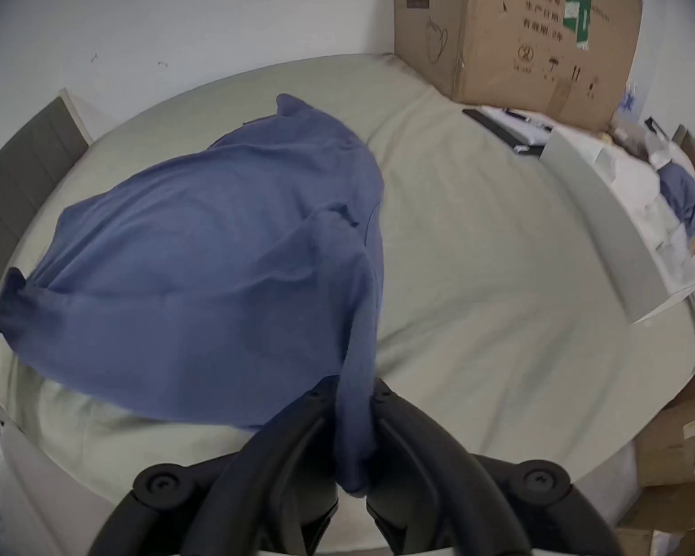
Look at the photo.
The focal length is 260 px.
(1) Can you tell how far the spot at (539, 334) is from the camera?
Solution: ~17.0 cm.
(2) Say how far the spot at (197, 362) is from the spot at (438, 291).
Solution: ~19.3 cm.
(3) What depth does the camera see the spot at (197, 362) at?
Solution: ~16.2 cm.
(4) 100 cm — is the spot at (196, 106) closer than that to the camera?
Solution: Yep.
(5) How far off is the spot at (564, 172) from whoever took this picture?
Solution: ~24.8 cm.
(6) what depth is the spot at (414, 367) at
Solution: ~16.8 cm.
